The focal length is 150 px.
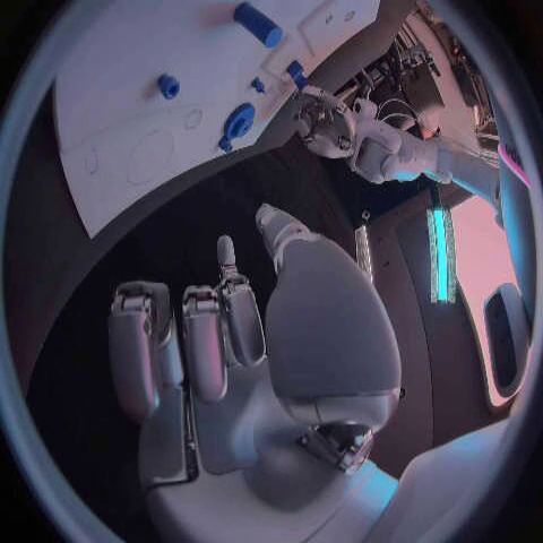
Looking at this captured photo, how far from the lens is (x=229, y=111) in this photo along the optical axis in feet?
0.570

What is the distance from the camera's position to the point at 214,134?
19.6 cm

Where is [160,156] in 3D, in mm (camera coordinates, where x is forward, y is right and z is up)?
(136, -129, 110)

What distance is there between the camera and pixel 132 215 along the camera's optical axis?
0.177 meters

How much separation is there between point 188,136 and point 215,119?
0.150 ft

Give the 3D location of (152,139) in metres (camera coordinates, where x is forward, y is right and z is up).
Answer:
(0.107, -0.118, 0.108)

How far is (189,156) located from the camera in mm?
191

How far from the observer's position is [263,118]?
0.897 feet

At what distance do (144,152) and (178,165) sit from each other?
0.079 meters

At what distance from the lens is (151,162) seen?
0.129m

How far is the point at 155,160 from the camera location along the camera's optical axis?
13.4 cm

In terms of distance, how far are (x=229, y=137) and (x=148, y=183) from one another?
140 mm

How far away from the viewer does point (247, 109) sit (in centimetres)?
18.4

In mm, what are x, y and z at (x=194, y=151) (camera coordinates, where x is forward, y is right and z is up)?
(189, -112, 146)

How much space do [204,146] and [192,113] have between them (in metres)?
0.080

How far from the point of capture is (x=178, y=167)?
18.8 cm
